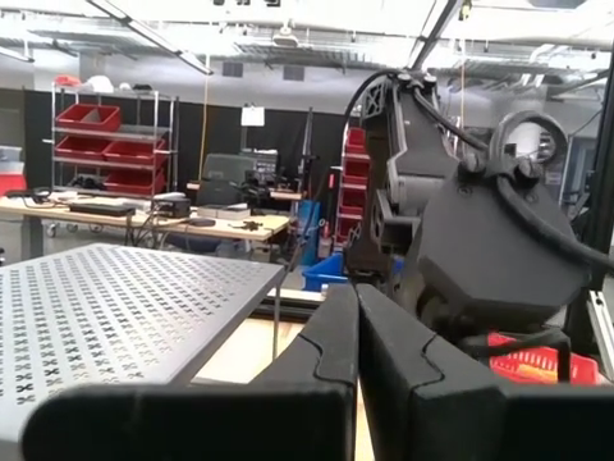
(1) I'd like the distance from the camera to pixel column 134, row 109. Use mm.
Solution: 4642 millimetres or so.
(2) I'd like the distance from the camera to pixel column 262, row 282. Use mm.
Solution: 393 millimetres or so.
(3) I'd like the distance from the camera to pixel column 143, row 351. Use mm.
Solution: 239 millimetres or so.
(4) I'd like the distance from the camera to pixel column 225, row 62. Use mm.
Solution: 4898 millimetres or so.
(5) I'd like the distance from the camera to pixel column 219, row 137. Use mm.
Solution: 4748 millimetres or so.
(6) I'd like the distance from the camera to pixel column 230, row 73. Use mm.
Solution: 4895 millimetres or so.
